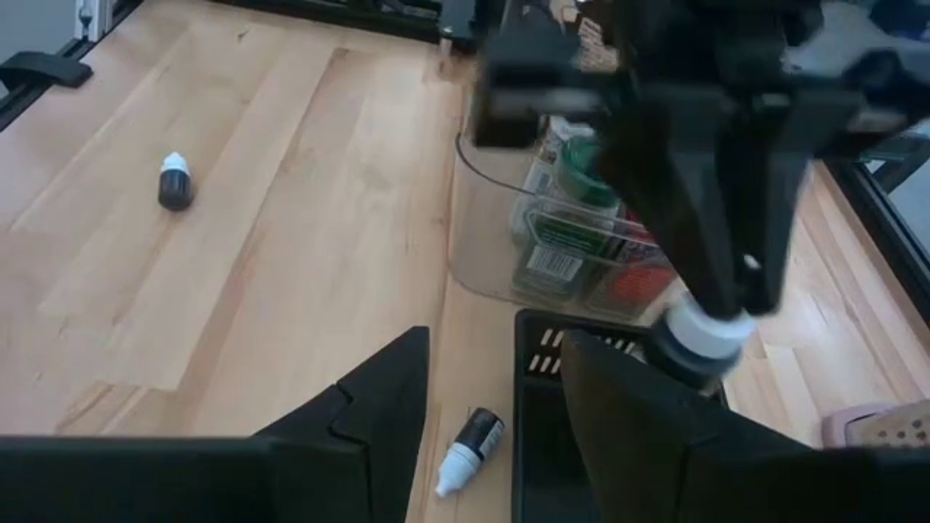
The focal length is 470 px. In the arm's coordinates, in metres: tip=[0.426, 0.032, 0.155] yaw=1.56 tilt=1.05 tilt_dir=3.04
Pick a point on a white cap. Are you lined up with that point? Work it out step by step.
White cap: at (459, 465)
Spot straight below the gripper: (430, 507)
Gap right in the image ≈ 0.013 m
Gap up in the image ≈ 0.017 m
Image right, in the arm's axes = (cos(yaw), sin(yaw)) = (cos(1.56), sin(1.56)) = (0.011, 1.000)
Image up, in the arm's axes = (-sin(yaw), cos(yaw)) = (-1.000, 0.011)
Move = gap right * image right + gap up * image up = 0.013 * (0.011, 1.000) + 0.017 * (-1.000, 0.011) = (-0.017, 0.013) m
Goal = tip + move = (0.426, 0.032) + (-0.017, 0.013) = (0.409, 0.045) m
Length of the move = sqrt((-0.017)^2 + 0.013^2) = 0.021 m
Lined up (within 0.02 m)? 0.021 >= 0.02, so no
